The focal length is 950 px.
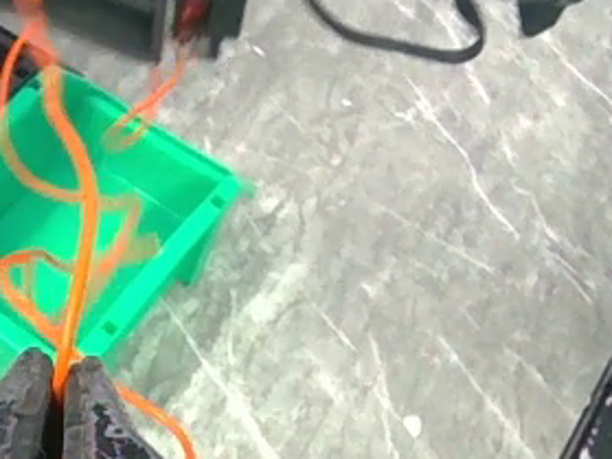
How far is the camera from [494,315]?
1.892 ft

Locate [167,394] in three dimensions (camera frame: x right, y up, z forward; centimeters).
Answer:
(-7.2, -8.6, 49.0)

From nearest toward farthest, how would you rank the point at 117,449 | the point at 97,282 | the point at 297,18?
the point at 117,449
the point at 97,282
the point at 297,18

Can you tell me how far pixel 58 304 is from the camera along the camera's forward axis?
0.494 m

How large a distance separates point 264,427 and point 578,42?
15.18 inches

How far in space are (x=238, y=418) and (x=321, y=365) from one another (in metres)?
0.058

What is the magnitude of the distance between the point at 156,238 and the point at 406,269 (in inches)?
5.84

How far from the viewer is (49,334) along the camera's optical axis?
0.478 meters

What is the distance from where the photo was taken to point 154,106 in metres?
0.584

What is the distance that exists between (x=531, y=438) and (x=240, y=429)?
6.31 inches

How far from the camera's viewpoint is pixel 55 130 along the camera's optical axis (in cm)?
50.9

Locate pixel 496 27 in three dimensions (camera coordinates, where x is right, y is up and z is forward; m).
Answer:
(0.129, 0.141, 0.710)

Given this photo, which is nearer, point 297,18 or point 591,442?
point 591,442

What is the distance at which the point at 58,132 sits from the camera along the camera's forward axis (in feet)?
1.683

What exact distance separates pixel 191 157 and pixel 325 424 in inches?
6.32

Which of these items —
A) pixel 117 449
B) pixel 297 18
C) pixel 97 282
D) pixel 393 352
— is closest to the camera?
pixel 117 449

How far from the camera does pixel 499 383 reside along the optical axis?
55.3 cm

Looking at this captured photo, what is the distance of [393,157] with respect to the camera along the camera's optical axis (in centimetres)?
61.9

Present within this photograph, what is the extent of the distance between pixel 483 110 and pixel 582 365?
18.2cm

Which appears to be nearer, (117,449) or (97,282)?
(117,449)

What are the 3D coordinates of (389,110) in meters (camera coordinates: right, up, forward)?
(0.050, 0.076, 0.640)

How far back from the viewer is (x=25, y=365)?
12.9 cm

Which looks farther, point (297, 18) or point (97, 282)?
point (297, 18)
